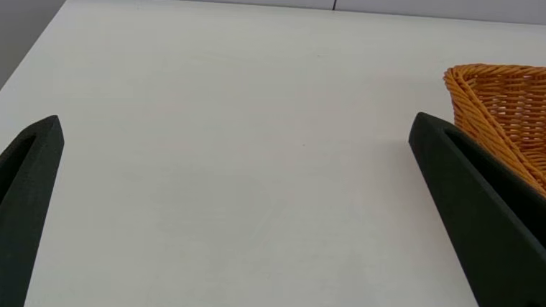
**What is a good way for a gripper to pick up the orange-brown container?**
Pinch its rim gently

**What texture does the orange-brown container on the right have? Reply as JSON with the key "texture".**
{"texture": "woven"}

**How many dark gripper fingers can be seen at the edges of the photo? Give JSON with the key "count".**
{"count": 2}

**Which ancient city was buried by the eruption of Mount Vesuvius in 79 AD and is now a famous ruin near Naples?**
The city was Pompeii.

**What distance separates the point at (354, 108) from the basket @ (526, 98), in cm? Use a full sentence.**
A string stretched from the point at (354, 108) to the basket @ (526, 98) would measure 16.2 cm.

